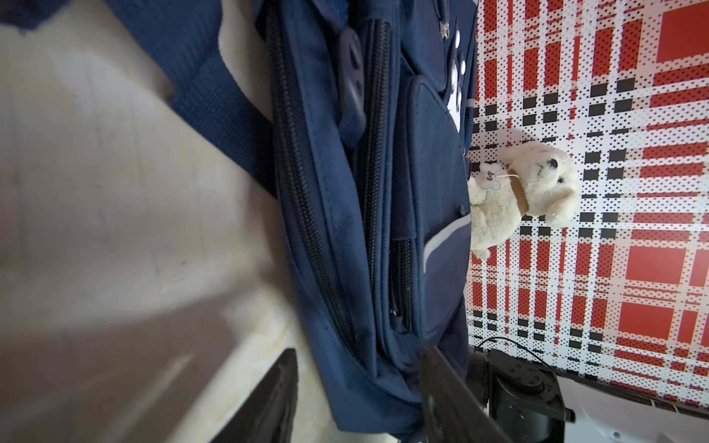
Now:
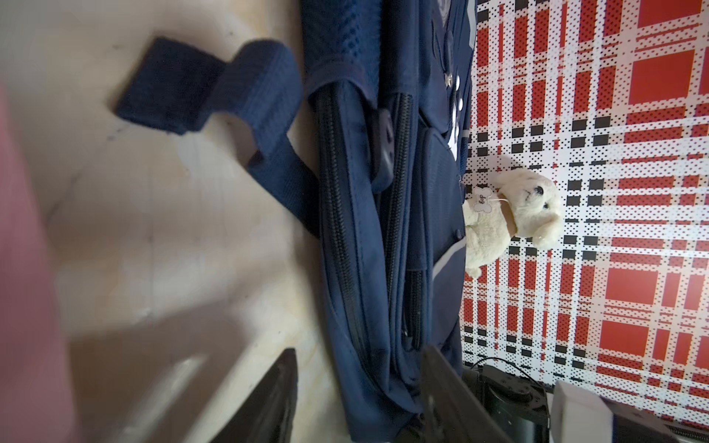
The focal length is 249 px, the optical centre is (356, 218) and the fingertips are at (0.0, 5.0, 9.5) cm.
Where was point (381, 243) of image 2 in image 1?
[357, 205]
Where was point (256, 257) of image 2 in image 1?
[195, 218]
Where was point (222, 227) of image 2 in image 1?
[139, 175]
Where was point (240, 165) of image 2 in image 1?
[163, 101]
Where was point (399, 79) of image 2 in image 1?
[373, 3]
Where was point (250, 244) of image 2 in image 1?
[185, 201]
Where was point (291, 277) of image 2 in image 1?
[248, 246]
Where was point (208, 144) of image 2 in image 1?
[109, 68]
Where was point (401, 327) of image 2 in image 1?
[388, 304]
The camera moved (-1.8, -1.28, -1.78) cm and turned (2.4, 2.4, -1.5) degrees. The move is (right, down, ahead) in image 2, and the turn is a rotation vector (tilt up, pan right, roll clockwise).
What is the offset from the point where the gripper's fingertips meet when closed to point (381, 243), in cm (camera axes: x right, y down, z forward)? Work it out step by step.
In image 1: (357, 205)
Lens distortion: small
Corrected for the turn = (357, 205) rotated by (-2.4, -2.4, 1.5) degrees = (347, 215)
Disparity in x = 347 - 381 = -34 px
Pixels from centre = 347 - 356 = -9 px
Depth = (focal length * move right - pixels from centre * move ahead) / disparity = (249 * (-1.8) - (-9) * (-1.78)) / (-34) = (-448.2 - 16.02) / (-34) = -464.22 / (-34) = 13.7 cm
Right of the camera = (x - centre x) * depth / focal length = (381 - 356) * 13.7 / 249 = 1.4 cm
Down from the camera = (y - centre y) * depth / focal length = (243 - 218) * 13.7 / 249 = 1.4 cm
Offset = (right, down, depth) - fingertips = (1.4, 1.4, 13.7) - (0.0, 5.0, 9.5) = (1.4, -3.6, 4.2) cm
Between the fingers? no
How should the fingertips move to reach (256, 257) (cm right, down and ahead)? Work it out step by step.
In image 1: (195, 218)
Lens distortion: small
Corrected for the turn = (195, 218) rotated by (-2.4, -2.4, 1.5) degrees = (180, 224)
Disparity in x = 180 - 256 = -76 px
Pixels from centre = 180 - 356 = -176 px
Depth = (focal length * move right - pixels from centre * move ahead) / disparity = (249 * (-1.8) - (-176) * (-1.78)) / (-76) = (-448.2 - 313.28) / (-76) = -761.48 / (-76) = 10.0 cm
Right of the camera = (x - centre x) * depth / focal length = (256 - 356) * 10.0 / 249 = -4.0 cm
Down from the camera = (y - centre y) * depth / focal length = (257 - 218) * 10.0 / 249 = 1.6 cm
Offset = (right, down, depth) - fingertips = (-4.0, 1.6, 10.0) - (0.0, 5.0, 9.5) = (-4.0, -3.4, 0.5) cm
Between the fingers? no
